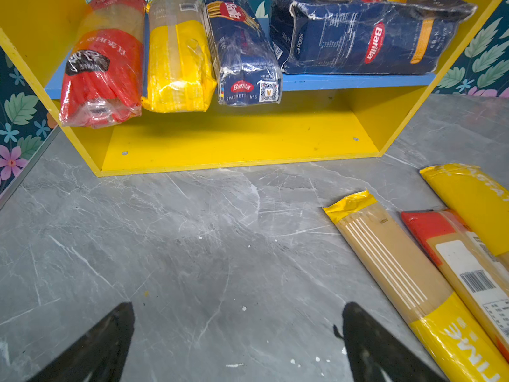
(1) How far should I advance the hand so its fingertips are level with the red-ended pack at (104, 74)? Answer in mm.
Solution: Approx. 145 mm.
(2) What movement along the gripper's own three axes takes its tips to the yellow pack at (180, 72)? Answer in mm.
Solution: Left by 53 mm, up by 93 mm, forward by 168 mm.
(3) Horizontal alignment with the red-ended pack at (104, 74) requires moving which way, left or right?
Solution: Left.
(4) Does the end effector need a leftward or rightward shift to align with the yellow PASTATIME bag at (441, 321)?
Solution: Right.
